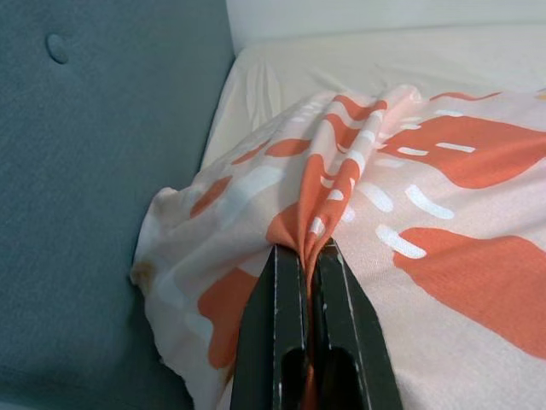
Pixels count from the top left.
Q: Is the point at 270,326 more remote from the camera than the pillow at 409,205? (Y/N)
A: N.
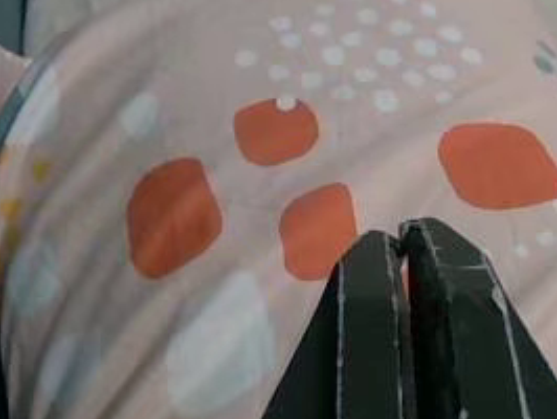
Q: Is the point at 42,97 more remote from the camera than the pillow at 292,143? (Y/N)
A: Y.
